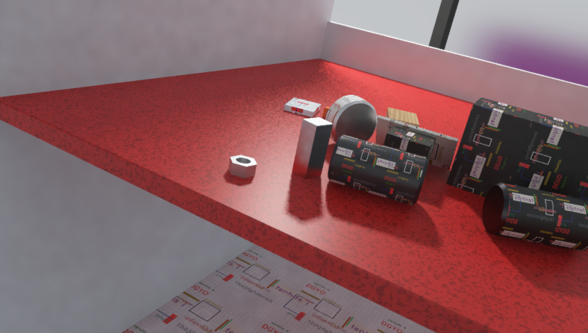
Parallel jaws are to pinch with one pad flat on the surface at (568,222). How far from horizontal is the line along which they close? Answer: ~22°
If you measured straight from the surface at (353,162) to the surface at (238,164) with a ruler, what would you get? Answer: ~149 millimetres
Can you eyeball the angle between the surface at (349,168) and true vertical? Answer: ~5°
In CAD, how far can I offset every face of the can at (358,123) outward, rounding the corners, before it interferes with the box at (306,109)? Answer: ~127 millimetres
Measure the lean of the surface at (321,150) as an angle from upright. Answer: ~0°
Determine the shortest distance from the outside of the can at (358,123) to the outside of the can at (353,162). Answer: ~99 millimetres
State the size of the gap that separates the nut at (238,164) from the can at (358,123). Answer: ~189 millimetres
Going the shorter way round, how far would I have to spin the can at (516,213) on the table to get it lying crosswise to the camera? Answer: ~2°
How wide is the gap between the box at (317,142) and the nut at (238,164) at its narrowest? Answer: ~58 millimetres
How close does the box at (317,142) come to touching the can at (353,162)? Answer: ~12 millimetres
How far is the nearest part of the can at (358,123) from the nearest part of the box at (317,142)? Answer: ~112 millimetres
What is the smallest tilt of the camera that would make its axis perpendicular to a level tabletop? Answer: ~69°
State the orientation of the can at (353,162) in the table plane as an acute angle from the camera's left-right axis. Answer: ~16°
